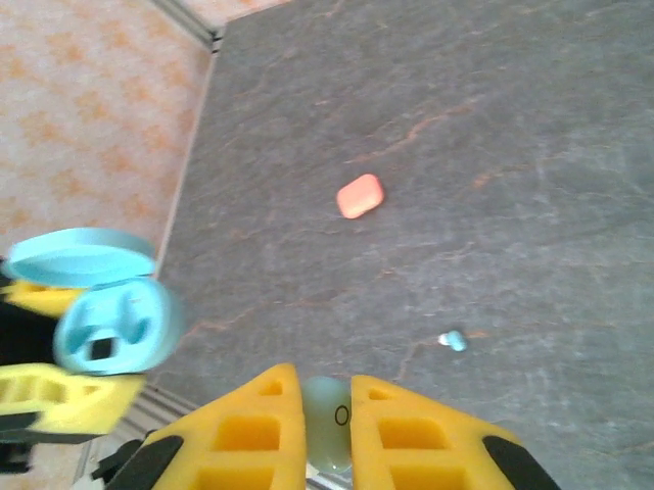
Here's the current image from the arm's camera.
depth from camera for the point at (598, 297)
Answer:
Approximately 36.3 cm.
Find the depth of the point at (365, 121).
Answer:
Approximately 55.5 cm.
The point at (331, 293) to the point at (365, 121), how far?
Answer:
Approximately 24.1 cm.
Give me the depth of the point at (331, 293).
Answer:
Approximately 51.8 cm.
how far is it the point at (637, 352) to the point at (598, 297)
Answer:
Approximately 5.3 cm.
More than 130 cm between the camera and the point at (232, 111)?
Answer:
No.
